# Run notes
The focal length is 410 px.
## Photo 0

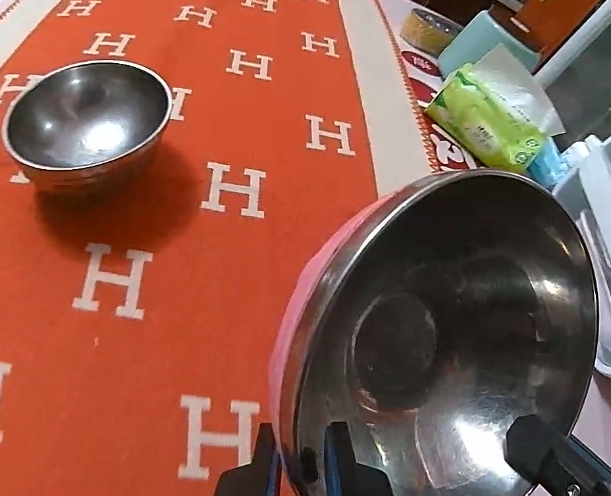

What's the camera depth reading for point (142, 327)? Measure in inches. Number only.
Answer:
8.5
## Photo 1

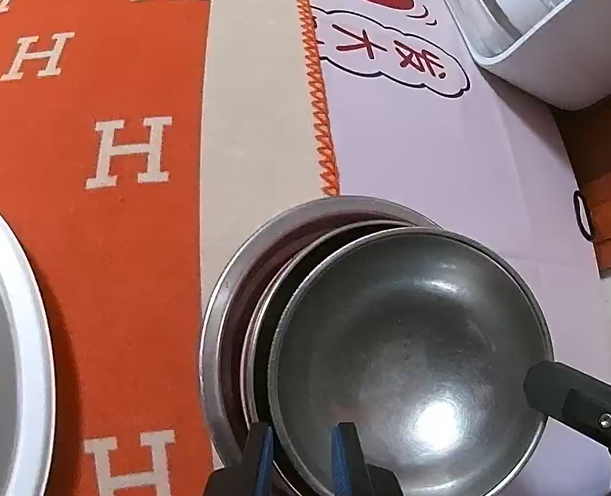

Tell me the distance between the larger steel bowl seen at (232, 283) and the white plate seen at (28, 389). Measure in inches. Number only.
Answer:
4.0
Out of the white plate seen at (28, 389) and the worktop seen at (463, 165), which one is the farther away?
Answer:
worktop
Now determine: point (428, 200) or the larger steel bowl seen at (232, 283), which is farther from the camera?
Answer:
point (428, 200)
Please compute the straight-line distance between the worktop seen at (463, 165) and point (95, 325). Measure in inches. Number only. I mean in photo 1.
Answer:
10.6
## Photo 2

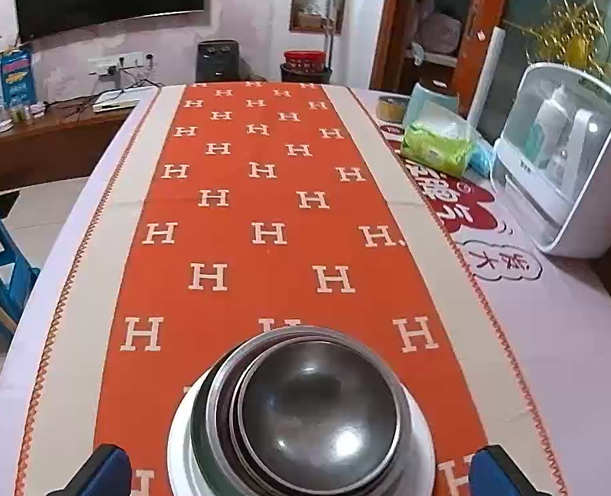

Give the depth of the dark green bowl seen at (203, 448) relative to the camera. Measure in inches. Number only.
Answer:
10.4
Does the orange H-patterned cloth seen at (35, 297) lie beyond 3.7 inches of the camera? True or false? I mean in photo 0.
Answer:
True
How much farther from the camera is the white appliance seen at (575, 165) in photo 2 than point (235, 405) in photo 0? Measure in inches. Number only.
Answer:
11.7
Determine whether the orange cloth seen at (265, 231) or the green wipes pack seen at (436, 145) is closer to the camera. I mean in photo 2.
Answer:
orange cloth
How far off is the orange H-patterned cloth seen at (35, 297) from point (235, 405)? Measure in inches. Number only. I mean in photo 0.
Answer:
5.4
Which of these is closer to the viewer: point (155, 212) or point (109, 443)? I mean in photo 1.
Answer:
point (109, 443)
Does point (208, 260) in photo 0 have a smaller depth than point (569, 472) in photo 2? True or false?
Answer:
True
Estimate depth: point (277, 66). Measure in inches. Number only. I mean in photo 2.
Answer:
84.8
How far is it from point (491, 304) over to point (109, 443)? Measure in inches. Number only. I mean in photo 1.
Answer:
7.0
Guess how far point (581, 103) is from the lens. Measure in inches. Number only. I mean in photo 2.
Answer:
20.9
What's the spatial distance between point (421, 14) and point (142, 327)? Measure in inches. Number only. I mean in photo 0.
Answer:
22.7
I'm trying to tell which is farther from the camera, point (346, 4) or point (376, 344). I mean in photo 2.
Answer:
point (346, 4)
